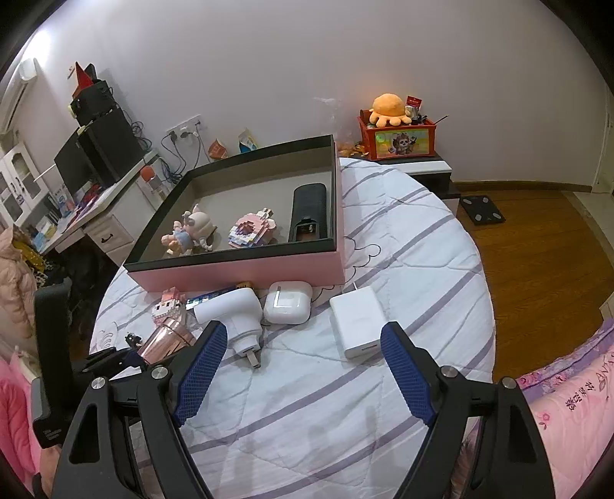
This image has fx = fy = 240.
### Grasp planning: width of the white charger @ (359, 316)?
3.9 cm

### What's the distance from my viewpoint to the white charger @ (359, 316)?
17.8 cm

